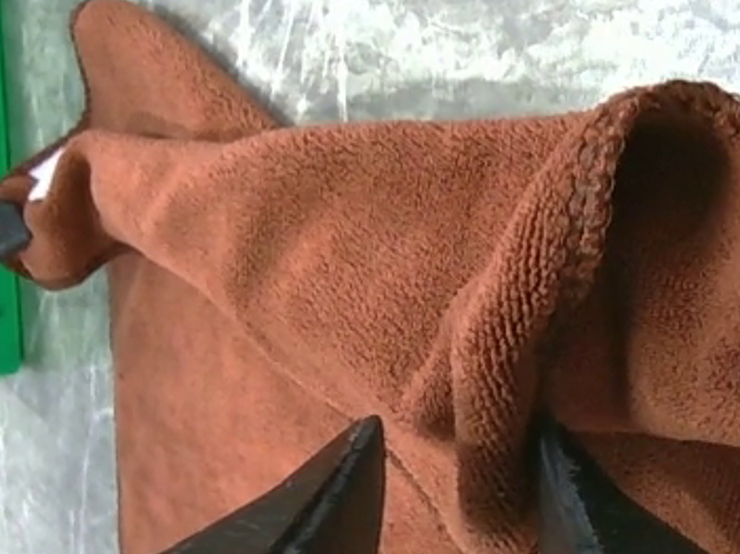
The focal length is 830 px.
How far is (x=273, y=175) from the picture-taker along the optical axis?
0.18 m

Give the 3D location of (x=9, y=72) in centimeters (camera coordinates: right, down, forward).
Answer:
(-16.7, -9.5, 42.0)

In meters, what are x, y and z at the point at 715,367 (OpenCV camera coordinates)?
(0.047, 0.012, 0.107)

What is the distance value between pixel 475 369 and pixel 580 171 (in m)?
0.03

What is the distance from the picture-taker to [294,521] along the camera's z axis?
0.314 feet

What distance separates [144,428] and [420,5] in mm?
214

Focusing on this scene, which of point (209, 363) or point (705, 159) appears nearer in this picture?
point (705, 159)

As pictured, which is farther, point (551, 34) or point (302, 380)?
point (302, 380)

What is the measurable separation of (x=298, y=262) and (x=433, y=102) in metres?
0.05

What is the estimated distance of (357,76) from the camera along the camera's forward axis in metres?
0.21

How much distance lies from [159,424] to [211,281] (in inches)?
5.33

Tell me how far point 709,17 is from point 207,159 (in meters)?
0.12

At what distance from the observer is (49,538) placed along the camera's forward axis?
0.47 meters

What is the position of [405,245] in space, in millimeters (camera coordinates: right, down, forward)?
(7, -6, 161)

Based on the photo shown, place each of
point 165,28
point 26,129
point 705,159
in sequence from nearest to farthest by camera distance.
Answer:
1. point 705,159
2. point 165,28
3. point 26,129

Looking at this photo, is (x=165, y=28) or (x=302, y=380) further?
(x=165, y=28)

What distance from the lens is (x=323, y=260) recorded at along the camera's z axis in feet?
0.58

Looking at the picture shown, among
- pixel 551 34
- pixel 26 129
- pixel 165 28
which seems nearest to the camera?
pixel 551 34

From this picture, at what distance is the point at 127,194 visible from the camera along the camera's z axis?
25.4cm

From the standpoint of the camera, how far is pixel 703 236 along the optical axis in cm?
11.1

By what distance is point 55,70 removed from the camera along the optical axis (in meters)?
0.37

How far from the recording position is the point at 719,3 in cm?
13.2

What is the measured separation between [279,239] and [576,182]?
0.297 ft
